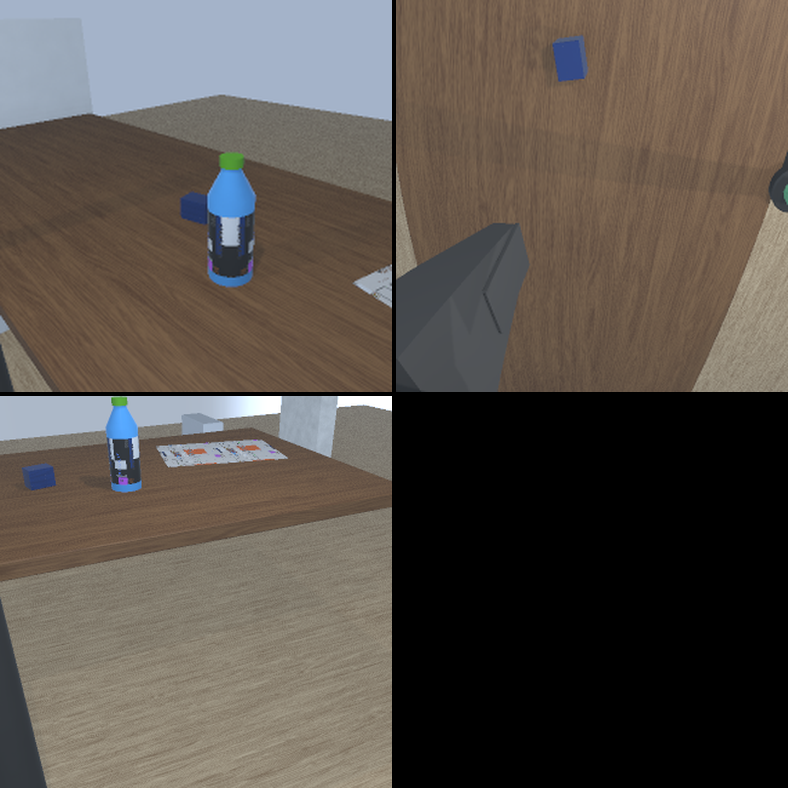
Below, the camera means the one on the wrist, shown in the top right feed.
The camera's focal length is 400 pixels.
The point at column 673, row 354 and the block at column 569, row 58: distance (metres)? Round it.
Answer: Roughly 0.70 metres
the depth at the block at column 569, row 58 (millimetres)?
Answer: Roughly 503 millimetres
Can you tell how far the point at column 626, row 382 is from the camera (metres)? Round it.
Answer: Roughly 0.96 metres
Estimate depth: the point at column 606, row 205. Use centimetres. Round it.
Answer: Roughly 67 centimetres
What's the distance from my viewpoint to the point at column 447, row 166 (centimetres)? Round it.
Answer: Roughly 66 centimetres
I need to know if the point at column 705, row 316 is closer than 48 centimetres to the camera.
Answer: No
